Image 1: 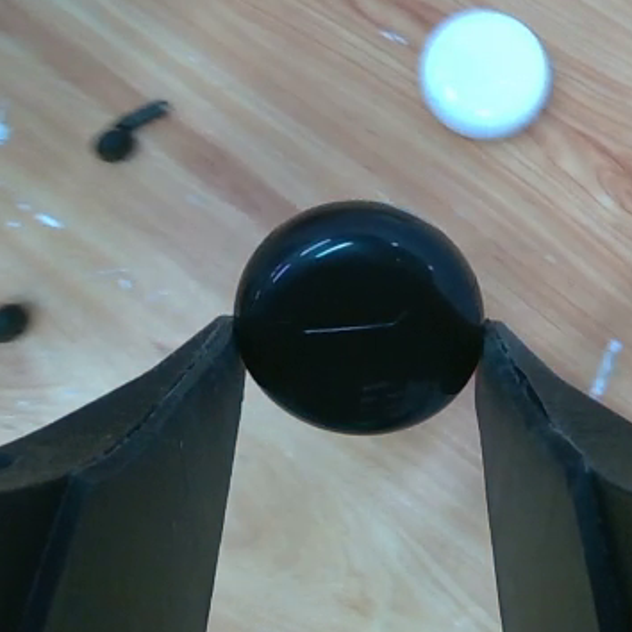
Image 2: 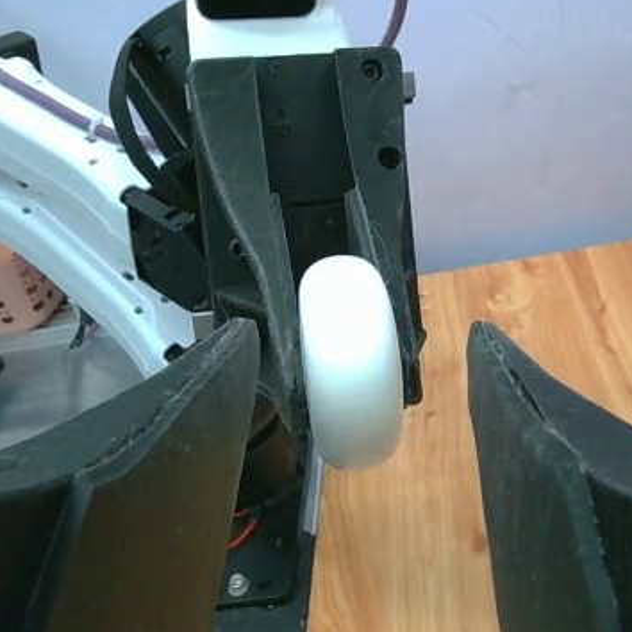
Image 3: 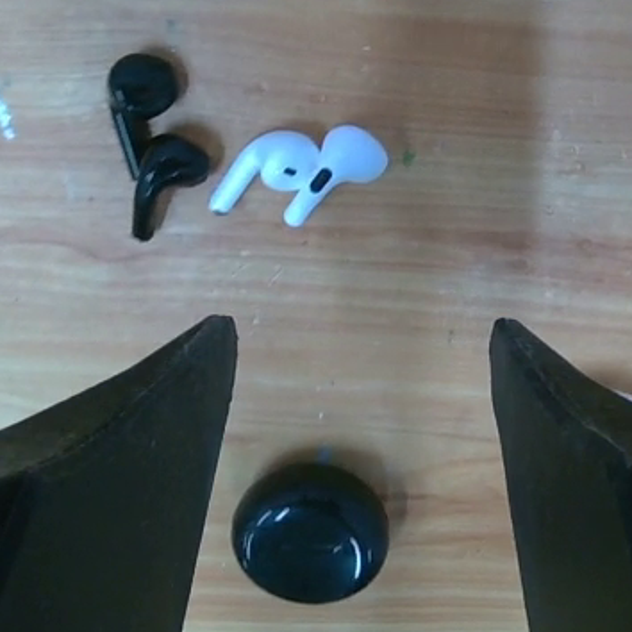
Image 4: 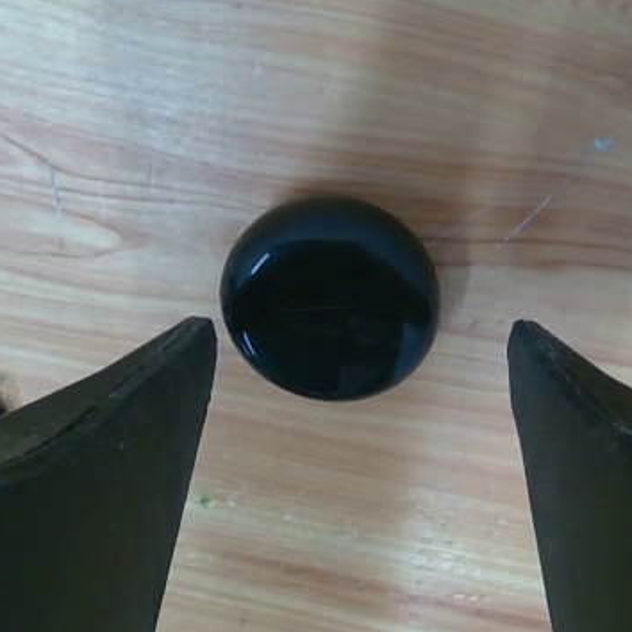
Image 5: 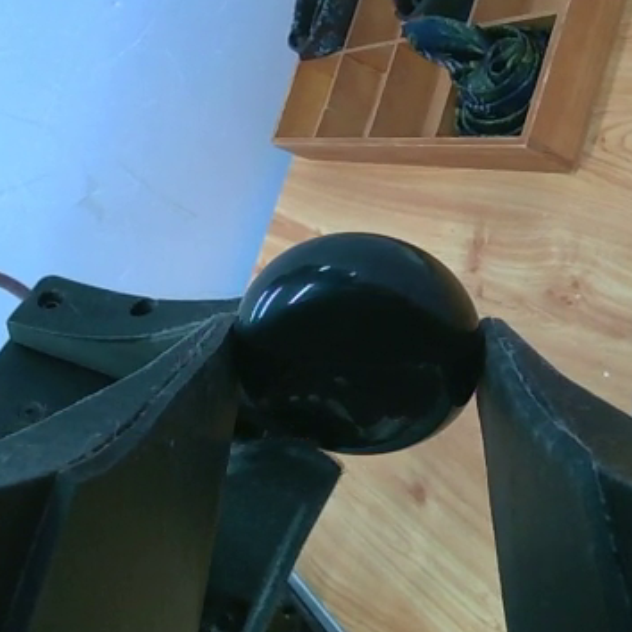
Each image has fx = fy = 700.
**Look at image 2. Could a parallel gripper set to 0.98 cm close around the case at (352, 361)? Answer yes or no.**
no

